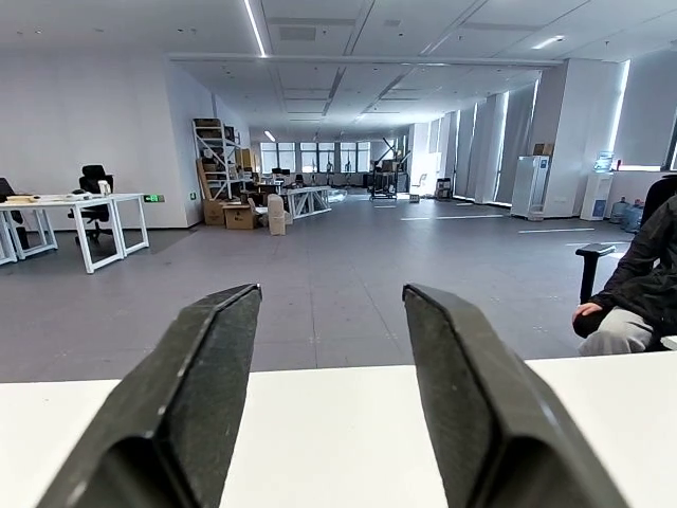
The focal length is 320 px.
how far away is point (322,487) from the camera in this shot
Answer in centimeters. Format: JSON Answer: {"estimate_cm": 28.4}
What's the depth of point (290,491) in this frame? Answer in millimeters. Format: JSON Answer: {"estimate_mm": 281}
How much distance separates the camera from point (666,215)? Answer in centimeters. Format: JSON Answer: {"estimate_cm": 115.3}
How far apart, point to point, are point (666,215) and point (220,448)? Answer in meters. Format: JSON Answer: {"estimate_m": 1.659}
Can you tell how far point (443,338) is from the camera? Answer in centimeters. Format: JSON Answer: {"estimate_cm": 7.0}
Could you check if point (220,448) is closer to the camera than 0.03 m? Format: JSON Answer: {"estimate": false}
